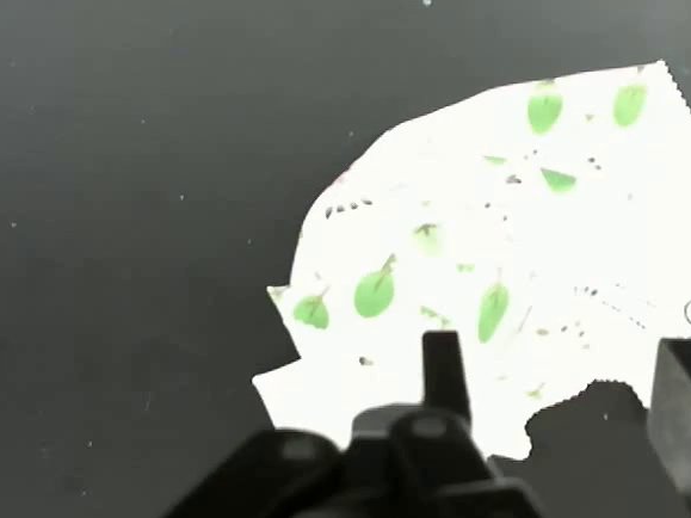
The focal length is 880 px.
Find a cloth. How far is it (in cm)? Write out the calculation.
Location: (590, 240)
Opposite edges: (426, 115), (540, 410)
Span in the image = √((540 − 426)² + (410 − 115)²) = 316 px
True span ≈ 11.5 cm
Distance from the camera = focal length × true span ÷ span in the image = 880 × 11.5 ÷ 316 = 32.0 cm
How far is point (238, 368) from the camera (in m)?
0.330
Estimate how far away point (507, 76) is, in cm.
30.2
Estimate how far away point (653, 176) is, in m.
0.305
